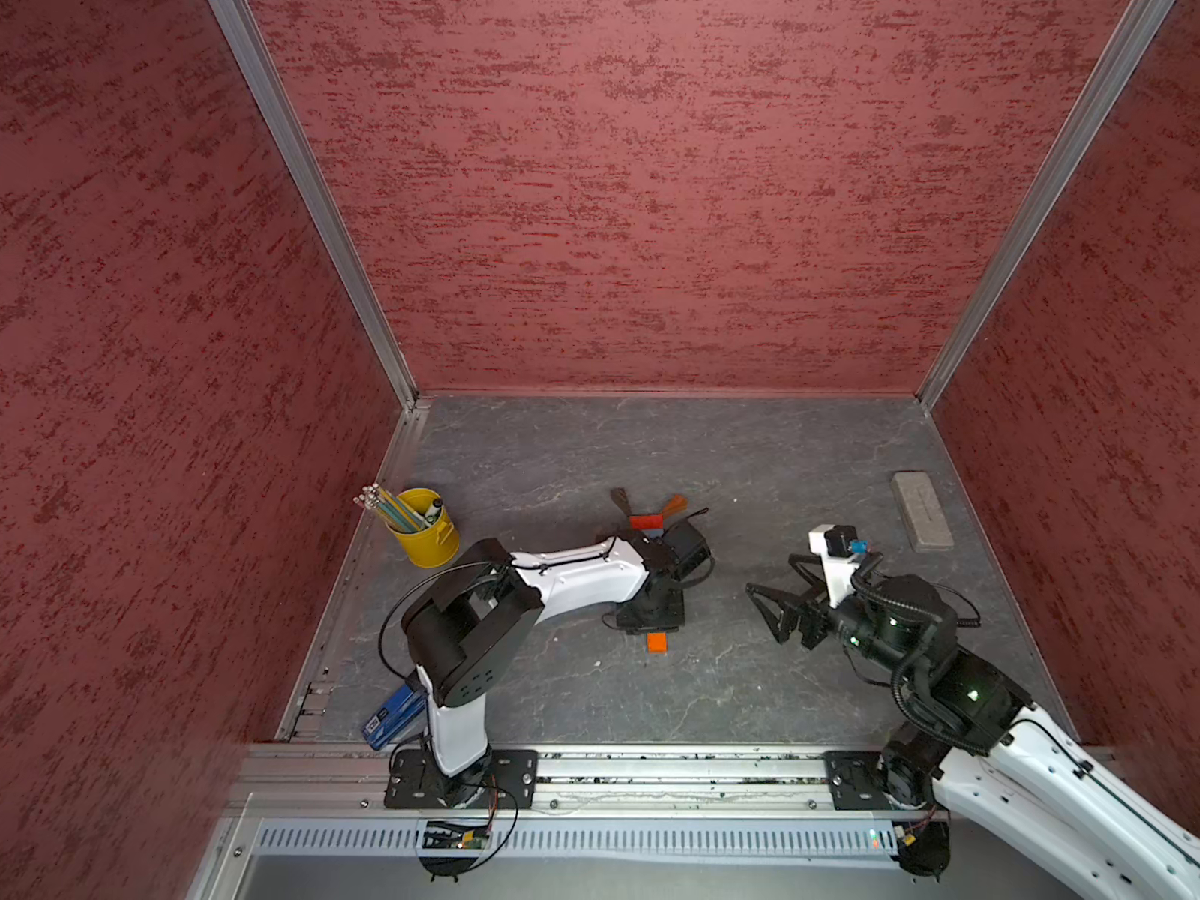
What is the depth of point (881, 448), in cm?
114.2
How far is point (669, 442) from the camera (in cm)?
115.5
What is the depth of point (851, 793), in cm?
74.5
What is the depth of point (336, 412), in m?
0.990
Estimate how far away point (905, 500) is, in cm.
102.7
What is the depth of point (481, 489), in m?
1.074
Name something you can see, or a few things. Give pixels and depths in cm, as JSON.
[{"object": "bundle of pencils", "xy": [396, 511], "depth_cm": 87.8}, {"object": "grey rectangular eraser block", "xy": [914, 490], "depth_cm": 103.7}]
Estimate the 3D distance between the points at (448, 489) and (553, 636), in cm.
38.2
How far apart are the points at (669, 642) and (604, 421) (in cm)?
50.3
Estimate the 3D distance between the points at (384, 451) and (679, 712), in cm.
82.6
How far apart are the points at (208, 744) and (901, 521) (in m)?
1.127
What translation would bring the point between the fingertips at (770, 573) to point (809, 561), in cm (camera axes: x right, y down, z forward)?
5.4, -1.5, 0.4
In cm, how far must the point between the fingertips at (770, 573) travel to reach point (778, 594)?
7.8
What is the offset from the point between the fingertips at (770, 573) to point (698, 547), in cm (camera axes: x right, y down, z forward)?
-9.6, -3.3, 1.4
